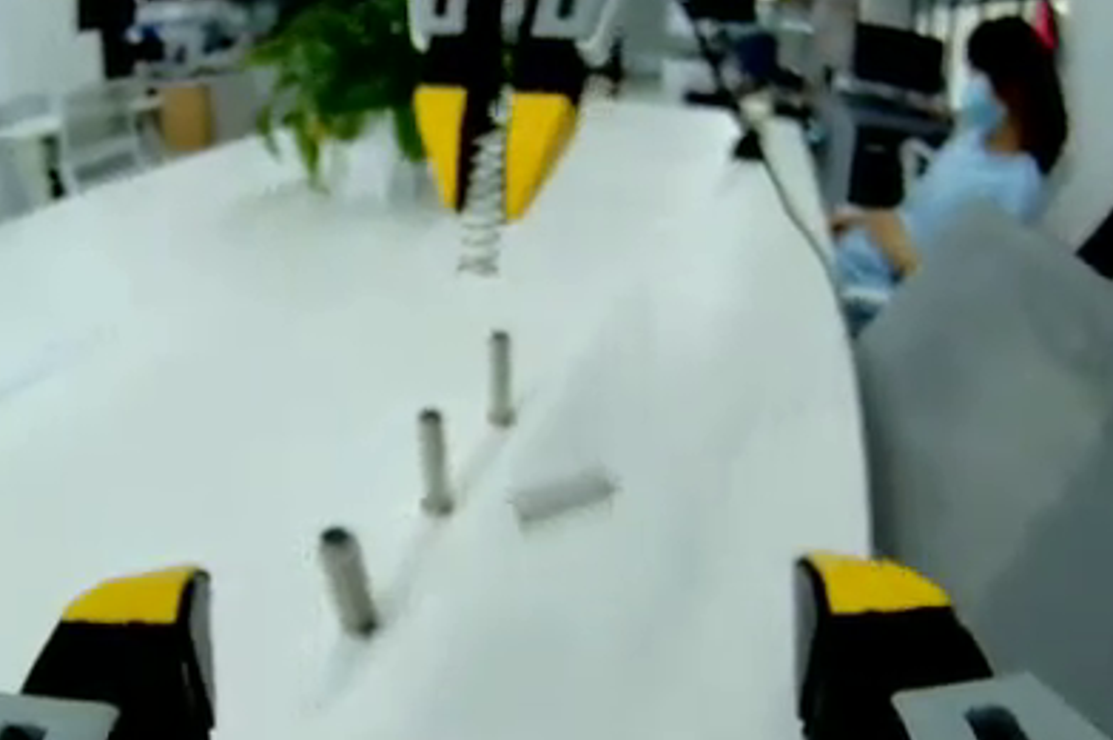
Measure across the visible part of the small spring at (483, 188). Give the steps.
Real span ~ 5.6 cm
Edges: (479, 274), (487, 126)
Apparent span = sqrt((487 - 479)**2 + (274 - 126)**2) = 148 px
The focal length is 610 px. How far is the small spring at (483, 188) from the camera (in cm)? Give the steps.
Depth = focal length * real span / apparent span = 610 * 5.6 / 148 = 23.1 cm
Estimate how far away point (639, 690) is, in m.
0.19
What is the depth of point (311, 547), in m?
0.26
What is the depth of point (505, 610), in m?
0.23
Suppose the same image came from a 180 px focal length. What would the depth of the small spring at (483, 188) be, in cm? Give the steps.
Depth = focal length * real span / apparent span = 180 * 5.6 / 148 = 6.8 cm
